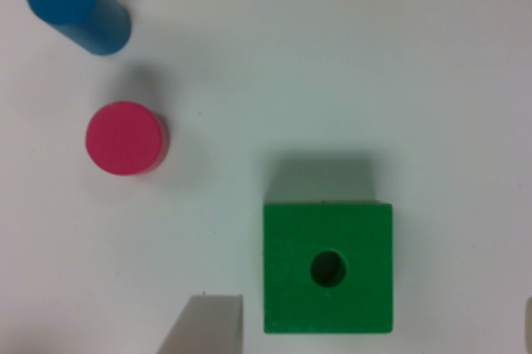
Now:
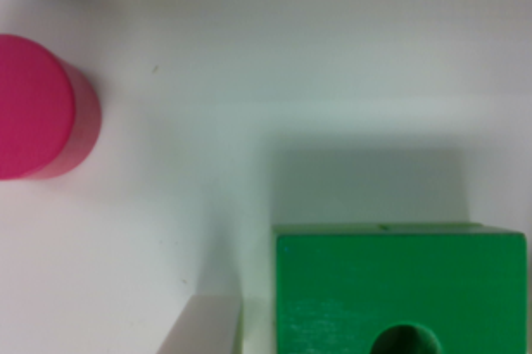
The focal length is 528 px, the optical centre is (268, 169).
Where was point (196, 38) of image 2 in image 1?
[222, 96]
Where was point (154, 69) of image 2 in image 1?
[198, 113]
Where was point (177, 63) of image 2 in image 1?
[211, 109]
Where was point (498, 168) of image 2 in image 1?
[394, 170]
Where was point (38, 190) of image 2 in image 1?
[135, 181]
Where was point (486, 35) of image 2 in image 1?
[387, 94]
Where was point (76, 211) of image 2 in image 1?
[155, 192]
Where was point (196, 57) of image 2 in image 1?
[222, 107]
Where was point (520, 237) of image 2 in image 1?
[389, 206]
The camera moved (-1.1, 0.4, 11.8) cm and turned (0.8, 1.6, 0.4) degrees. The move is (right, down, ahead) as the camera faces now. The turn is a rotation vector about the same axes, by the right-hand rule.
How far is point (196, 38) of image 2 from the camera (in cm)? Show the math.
Same point in image 1: (222, 96)
Lens distortion: small
With the camera's turn undone = (222, 96) rotated by (-0.8, -1.6, -0.4) degrees = (207, 104)
Disparity in y = 104 − 38 = 66 px
Pixels from centre = 104 − 169 = -65 px
Depth = (focal length × move down − pixels from centre × move ahead) / disparity = (528 × 0.4 − (-65) × 11.8) / 66 = (211.2 − (-767)) / 66 = 978.2 / 66 = 14.8 cm
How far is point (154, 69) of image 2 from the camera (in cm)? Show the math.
Same point in image 1: (198, 113)
Lens distortion: small
With the camera's turn undone = (198, 113) rotated by (-0.8, -1.6, -0.4) degrees = (183, 121)
Disparity in y = 121 − 69 = 52 px
Pixels from centre = 121 − 169 = -48 px
Depth = (focal length × move down − pixels from centre × move ahead) / disparity = (528 × 0.4 − (-48) × 11.8) / 52 = (211.2 − (-566.4)) / 52 = 777.6 / 52 = 15.0 cm
